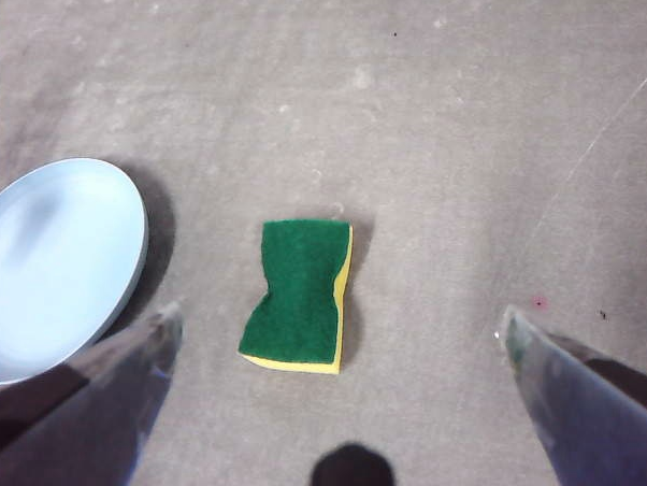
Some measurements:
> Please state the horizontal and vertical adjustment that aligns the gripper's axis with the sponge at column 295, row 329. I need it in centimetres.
left by 3.2 cm; down by 10.3 cm
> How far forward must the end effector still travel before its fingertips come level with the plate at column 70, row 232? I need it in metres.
0.285 m
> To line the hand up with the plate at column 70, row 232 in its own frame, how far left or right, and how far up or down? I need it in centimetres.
left by 24.2 cm; down by 8.9 cm
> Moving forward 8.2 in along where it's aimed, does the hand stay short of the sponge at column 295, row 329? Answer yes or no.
no
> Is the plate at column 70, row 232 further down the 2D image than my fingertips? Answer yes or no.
no
